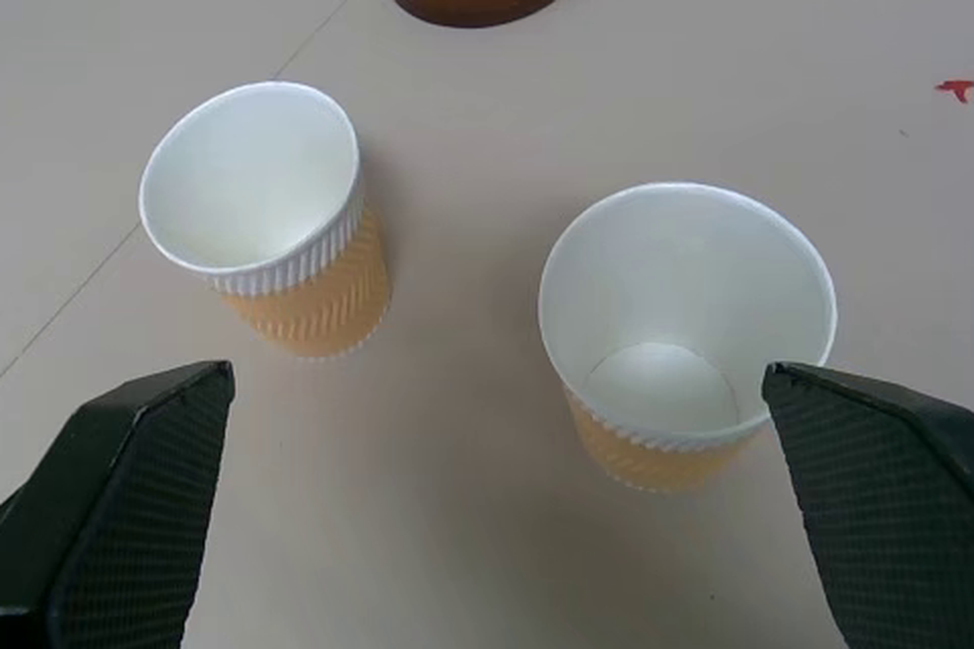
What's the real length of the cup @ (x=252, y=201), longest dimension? approx. 3.9 inches
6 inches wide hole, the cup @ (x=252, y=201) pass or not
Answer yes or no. yes
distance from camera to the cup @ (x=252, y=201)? approx. 11.5 inches
